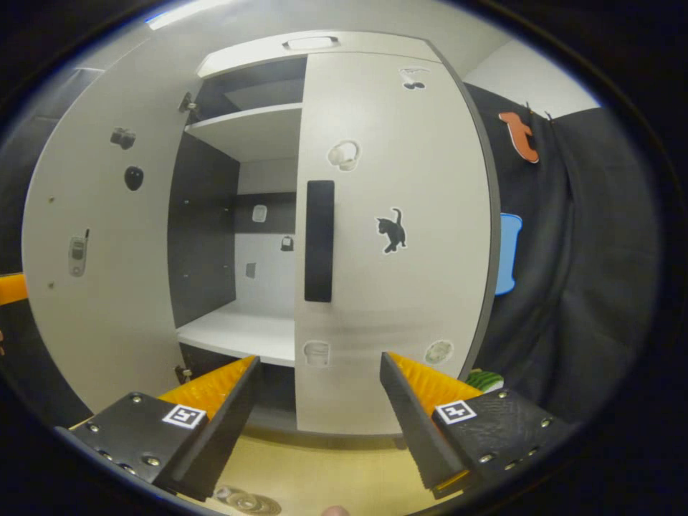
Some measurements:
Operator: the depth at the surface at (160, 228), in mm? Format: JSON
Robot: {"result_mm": 285}
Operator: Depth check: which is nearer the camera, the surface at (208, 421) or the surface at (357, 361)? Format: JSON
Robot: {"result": "surface at (208, 421)"}
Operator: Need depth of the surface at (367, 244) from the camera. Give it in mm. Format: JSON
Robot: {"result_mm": 268}
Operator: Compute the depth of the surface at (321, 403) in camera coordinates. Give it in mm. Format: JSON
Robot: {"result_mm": 299}
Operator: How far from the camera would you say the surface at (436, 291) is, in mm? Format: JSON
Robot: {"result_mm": 267}
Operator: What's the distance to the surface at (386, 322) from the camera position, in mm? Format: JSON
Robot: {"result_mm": 276}
